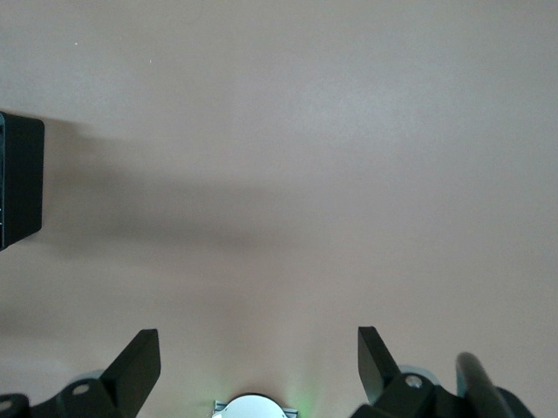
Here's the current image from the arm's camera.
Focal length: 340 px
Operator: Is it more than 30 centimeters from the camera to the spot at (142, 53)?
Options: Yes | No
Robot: Yes
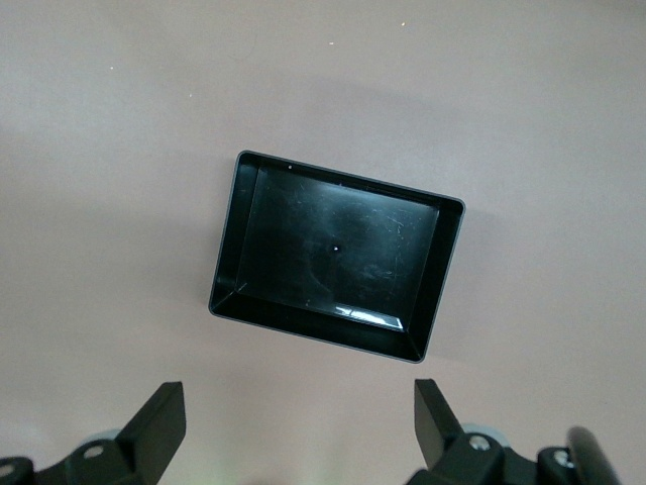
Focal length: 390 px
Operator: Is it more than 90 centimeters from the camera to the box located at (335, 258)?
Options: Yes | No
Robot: No
